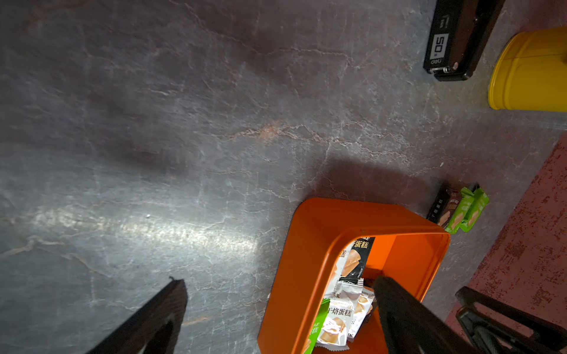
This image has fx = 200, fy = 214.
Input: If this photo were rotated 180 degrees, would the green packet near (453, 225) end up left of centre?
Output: yes
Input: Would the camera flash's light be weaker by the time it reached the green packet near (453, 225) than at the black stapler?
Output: yes
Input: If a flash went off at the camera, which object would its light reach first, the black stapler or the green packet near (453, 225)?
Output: the black stapler
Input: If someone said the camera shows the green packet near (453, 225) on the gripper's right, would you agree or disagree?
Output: agree
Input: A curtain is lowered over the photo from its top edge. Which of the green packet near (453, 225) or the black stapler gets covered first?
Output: the black stapler
